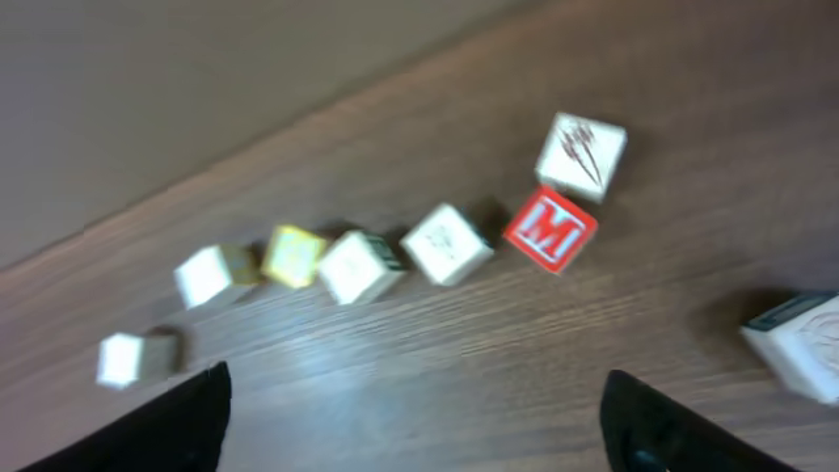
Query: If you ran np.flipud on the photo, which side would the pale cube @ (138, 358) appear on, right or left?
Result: Left
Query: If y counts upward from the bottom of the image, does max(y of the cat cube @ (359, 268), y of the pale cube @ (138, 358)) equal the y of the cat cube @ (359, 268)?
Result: Yes
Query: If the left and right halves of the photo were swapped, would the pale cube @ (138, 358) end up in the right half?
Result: Yes
